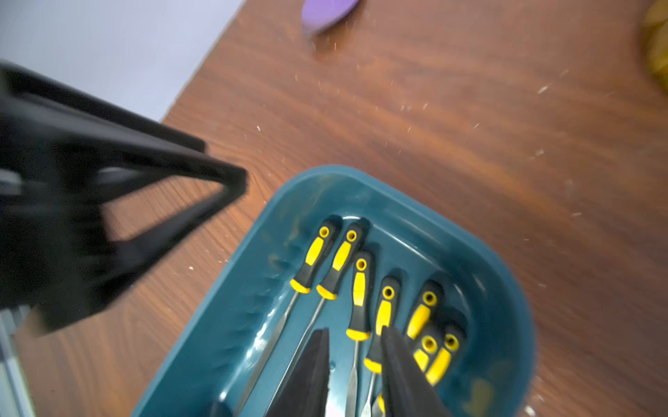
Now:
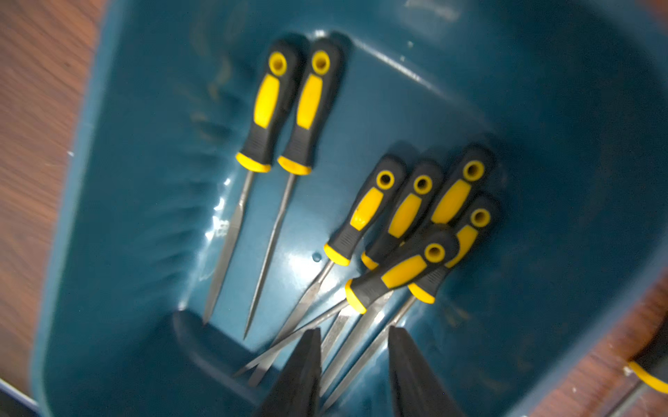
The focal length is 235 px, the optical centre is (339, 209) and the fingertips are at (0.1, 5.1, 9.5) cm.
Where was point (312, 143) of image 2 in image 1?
[339, 279]
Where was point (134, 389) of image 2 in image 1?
out of view
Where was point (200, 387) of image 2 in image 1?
out of view
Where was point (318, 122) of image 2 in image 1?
[345, 267]
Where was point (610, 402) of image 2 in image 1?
out of view
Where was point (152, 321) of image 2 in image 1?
[196, 405]
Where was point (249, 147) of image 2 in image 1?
[299, 276]
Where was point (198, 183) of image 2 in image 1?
[262, 296]
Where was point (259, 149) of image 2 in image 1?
[305, 278]
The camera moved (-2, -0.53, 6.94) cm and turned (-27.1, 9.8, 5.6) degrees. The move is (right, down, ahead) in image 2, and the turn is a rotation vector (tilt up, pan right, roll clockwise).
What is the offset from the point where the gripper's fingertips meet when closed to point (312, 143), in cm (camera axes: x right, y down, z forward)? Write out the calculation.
Same point in image 1: (339, 279)
Lens distortion: small, but non-square pixels can throw off triangulation
Depth by eye ≈ 12.7 cm
Right of the camera ≈ -1.5 cm
Down from the camera ≈ -3.3 cm
From the fingertips = (right, down, depth) - fingertips = (-1.5, -3.3, 12.7) - (0.1, 5.1, 9.5) = (-1.6, -8.4, 3.2) cm
Would the fingertips close on that exact spot? no
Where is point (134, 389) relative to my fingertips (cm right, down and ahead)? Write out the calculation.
Same point in image 1: out of view, so can't triangulate
Depth by eye ≈ 13.4 cm
Right of the camera ≈ -11.8 cm
Down from the camera ≈ 9.6 cm
From the fingertips = (right, down, depth) - fingertips = (-11.8, 9.6, 13.4) - (0.1, 5.1, 9.5) = (-11.9, 4.5, 3.9) cm
Would the fingertips close on that exact spot? no
